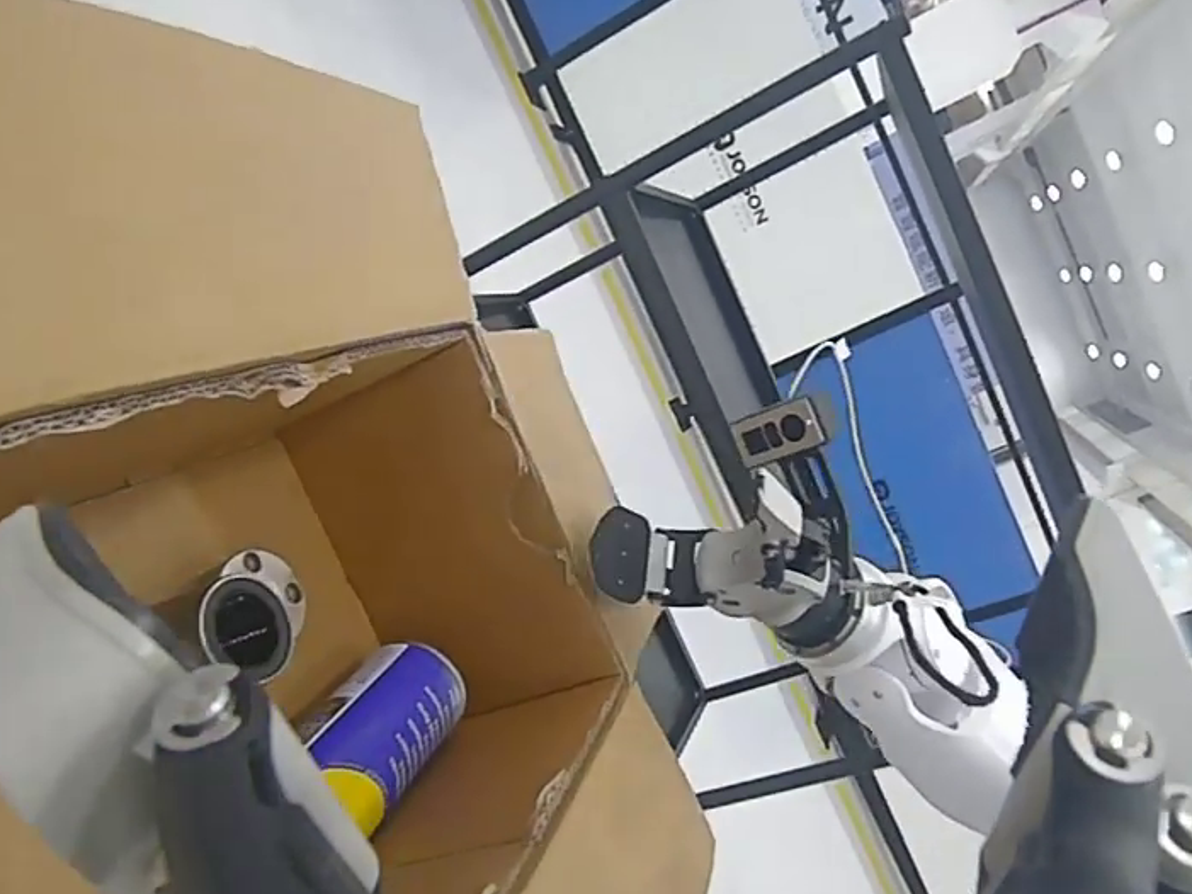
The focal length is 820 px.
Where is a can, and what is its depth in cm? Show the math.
Location: (402, 704)
Edges: (335, 690), (426, 760)
Apparent size = sqrt((426 - 335)**2 + (760 - 690)**2) = 115 px
Real size ~ 6.1 cm
Distance from the camera = focal length * real size / apparent size = 820 * 6.1 / 115 = 43.5 cm
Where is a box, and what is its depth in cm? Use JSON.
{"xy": [158, 281], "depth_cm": 26.0}
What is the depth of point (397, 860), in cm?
38.4
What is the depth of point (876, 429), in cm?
314.1
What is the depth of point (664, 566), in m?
0.491
